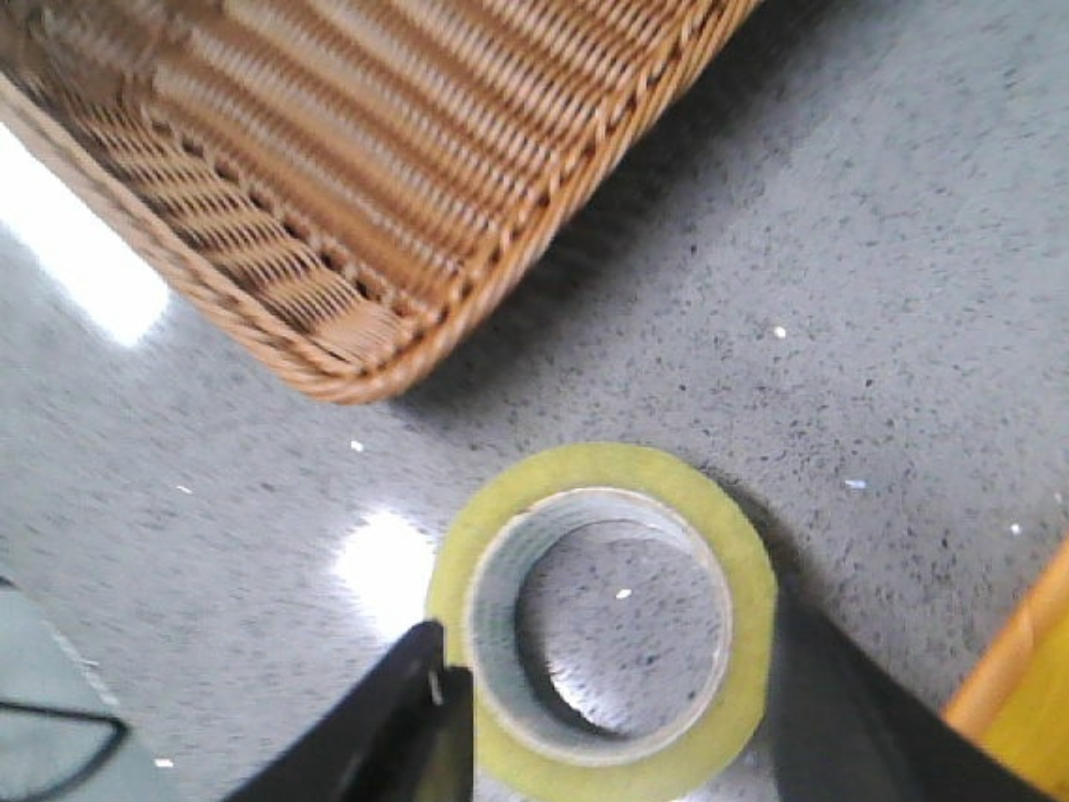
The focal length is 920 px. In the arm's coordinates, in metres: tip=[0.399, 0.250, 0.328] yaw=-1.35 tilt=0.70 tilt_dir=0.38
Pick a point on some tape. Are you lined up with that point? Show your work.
Tape: at (560, 489)
Going straight down, the gripper lands at: (692, 717)
Gap right in the picture ≈ -0.037 m
Gap up in the picture ≈ 0.069 m
Picture right, in the arm's axes = (cos(yaw), sin(yaw)) = (cos(-1.35), sin(-1.35)) = (0.219, -0.976)
Picture up, in the arm's axes = (-sin(yaw), cos(yaw)) = (0.976, 0.219)
Move = gap right * picture right + gap up * picture up = -0.037 * (0.219, -0.976) + 0.069 * (0.976, 0.219) = (0.059, 0.051) m
Goal = tip + move = (0.399, 0.250) + (0.059, 0.051) = (0.458, 0.301) m
Length of the move = sqrt(0.059^2 + 0.051^2) = 0.078 m
Lined up (within 0.02 m)? 0.078 >= 0.02, so no
